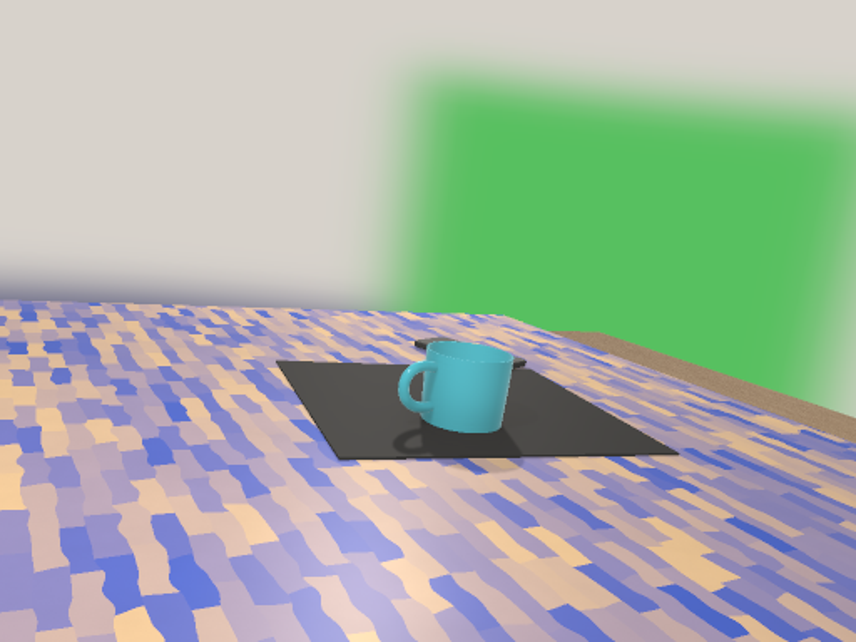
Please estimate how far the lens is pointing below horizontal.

10°

